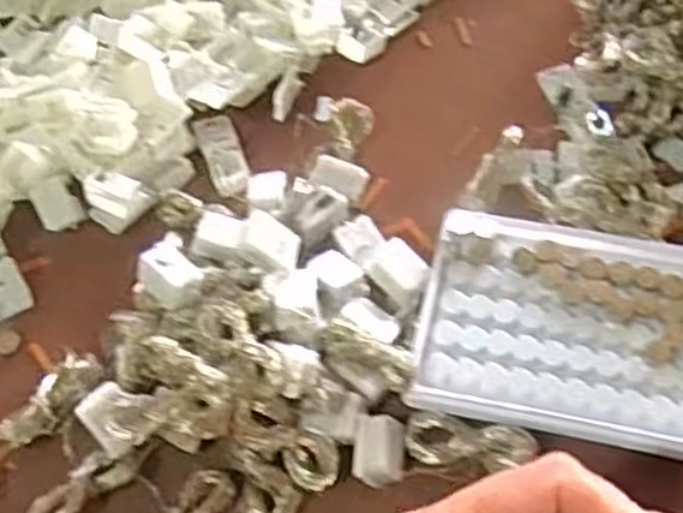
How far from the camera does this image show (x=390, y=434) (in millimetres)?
371

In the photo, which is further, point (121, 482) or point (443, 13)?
point (443, 13)

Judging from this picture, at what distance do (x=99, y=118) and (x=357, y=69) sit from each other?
144 mm

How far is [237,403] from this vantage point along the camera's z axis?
376 mm

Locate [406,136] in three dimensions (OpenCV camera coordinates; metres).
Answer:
(0.036, -0.067, 0.495)

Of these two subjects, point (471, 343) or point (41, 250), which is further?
point (41, 250)

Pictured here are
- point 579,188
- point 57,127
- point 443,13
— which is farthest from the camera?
point 443,13

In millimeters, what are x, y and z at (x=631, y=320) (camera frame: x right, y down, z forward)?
(126, 28, 378)

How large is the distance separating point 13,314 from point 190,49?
170 mm

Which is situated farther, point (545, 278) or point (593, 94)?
point (593, 94)

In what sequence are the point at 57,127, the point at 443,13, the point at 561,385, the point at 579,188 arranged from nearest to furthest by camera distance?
the point at 561,385 < the point at 579,188 < the point at 57,127 < the point at 443,13

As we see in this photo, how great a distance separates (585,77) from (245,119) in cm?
18.8

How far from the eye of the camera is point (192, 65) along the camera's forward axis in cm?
48.9

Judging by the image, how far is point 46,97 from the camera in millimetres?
462

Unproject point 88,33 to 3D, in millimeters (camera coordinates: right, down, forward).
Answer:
(-141, -124, 503)

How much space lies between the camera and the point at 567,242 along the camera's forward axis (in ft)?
1.305

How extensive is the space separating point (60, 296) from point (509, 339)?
0.225m

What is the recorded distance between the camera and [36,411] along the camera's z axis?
397 millimetres

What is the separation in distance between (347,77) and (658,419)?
25.9cm

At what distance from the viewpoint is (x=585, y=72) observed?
47.1 cm

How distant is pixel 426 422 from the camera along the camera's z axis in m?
0.381

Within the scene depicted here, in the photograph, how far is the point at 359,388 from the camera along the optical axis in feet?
1.248

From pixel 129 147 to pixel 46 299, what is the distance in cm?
8.7
